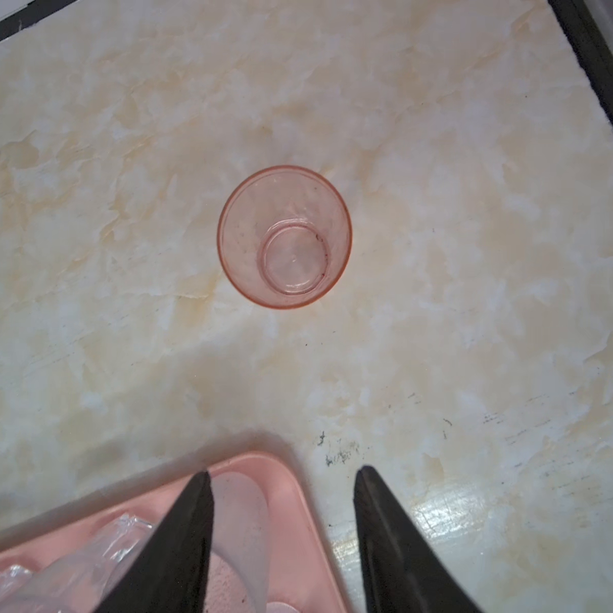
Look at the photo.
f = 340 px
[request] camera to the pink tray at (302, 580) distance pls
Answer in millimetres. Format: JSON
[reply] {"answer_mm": 241}
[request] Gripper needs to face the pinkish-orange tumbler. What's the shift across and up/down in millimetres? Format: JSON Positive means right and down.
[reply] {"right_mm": 5, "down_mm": -14}
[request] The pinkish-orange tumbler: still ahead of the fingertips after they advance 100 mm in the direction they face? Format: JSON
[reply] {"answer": true}
